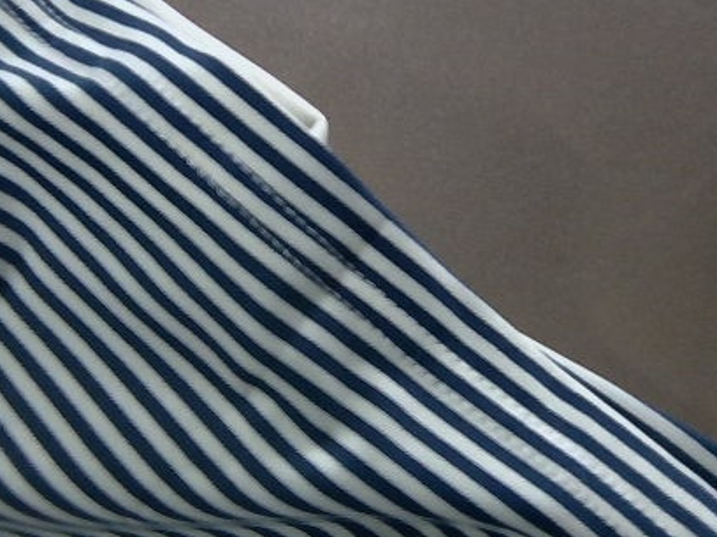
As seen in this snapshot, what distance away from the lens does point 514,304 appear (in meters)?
0.183

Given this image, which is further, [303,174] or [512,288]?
[512,288]

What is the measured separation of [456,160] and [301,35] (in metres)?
0.052

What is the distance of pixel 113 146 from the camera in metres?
0.164

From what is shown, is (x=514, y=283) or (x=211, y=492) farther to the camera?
(x=514, y=283)

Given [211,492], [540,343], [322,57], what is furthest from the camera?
[322,57]

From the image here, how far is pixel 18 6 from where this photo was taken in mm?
187

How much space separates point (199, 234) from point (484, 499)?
75 mm

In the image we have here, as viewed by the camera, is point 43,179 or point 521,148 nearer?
point 43,179

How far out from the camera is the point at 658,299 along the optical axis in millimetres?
180

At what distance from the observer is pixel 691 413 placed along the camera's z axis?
0.571 feet

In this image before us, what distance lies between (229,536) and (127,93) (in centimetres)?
9.3

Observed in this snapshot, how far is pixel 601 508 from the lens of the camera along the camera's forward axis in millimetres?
157

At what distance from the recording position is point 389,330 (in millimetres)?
163

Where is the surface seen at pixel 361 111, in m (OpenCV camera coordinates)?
(0.001, -0.039, 0.197)

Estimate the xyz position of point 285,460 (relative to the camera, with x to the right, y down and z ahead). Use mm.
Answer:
(-14, 37, 159)

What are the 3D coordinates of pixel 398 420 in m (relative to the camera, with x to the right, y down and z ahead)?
(0.008, 0.030, 0.161)

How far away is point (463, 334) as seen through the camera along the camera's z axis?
16.5cm

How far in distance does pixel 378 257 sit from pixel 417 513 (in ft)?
0.163

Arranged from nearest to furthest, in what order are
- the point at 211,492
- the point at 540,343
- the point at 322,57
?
the point at 211,492 < the point at 540,343 < the point at 322,57

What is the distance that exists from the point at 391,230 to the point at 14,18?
103mm

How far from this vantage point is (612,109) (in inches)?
7.56

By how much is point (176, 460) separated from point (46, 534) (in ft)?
0.117
